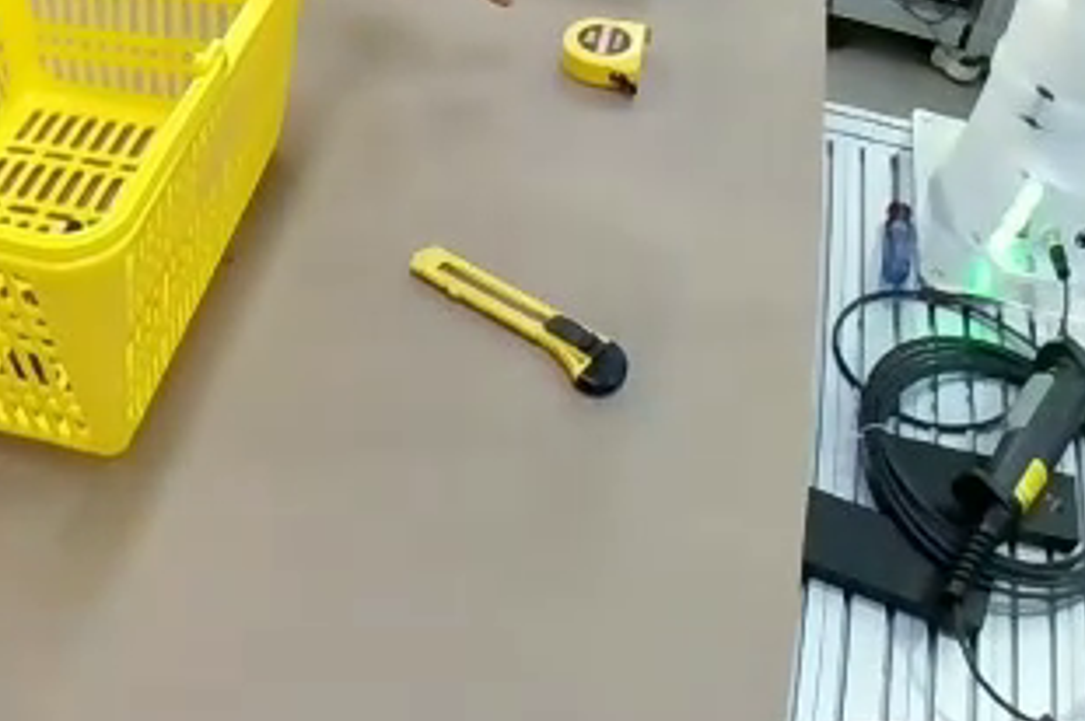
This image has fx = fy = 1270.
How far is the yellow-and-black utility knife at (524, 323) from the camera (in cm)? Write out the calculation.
True span ≈ 14.5 cm
Edge pixels: (415, 259), (626, 384)
Apparent span = √((626 - 415)² + (384 - 259)²) = 245 px
Depth = focal length · true span / apparent span = 1270 · 14.5 / 245 = 75.2 cm
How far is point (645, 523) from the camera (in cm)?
63.7
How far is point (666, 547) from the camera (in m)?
0.628
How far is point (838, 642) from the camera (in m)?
0.760
